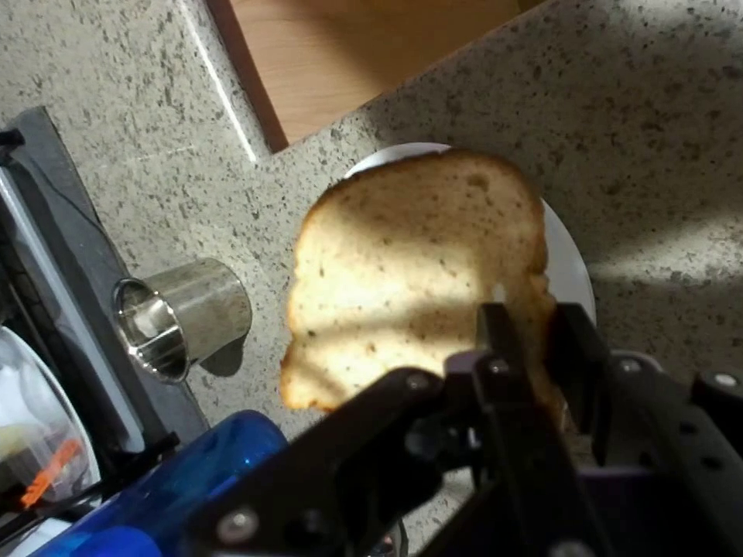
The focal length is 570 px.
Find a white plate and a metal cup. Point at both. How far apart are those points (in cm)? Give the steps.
White plate: pixel (571, 288), depth ≈ 34.9 cm
Metal cup: pixel (183, 308), depth ≈ 48.3 cm
Offset across the image ≈ 29.7 cm
Depth offset = 48.3 - 34.9 = 13.4 cm
Straight-line distance = sqrt(offset across the image^2 + depth offset^2) = sqrt(29.7^2 + 13.4^2) = 32.6 cm
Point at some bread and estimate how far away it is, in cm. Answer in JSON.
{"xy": [423, 234], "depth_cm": 17.5}
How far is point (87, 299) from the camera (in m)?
0.648
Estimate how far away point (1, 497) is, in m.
0.699
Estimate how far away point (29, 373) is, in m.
0.628
